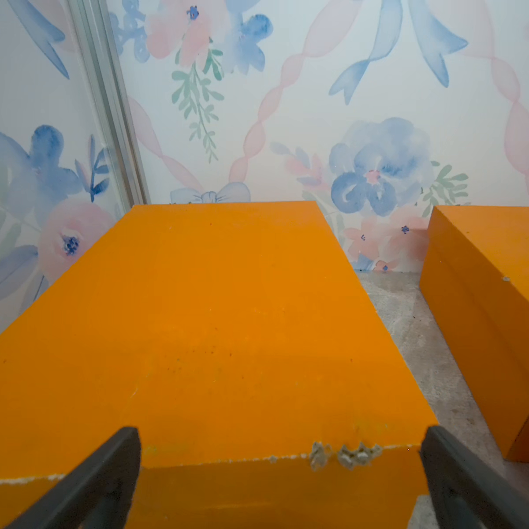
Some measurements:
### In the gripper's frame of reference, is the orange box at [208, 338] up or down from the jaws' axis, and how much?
Down by 32 millimeters

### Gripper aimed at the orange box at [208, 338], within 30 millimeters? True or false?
False

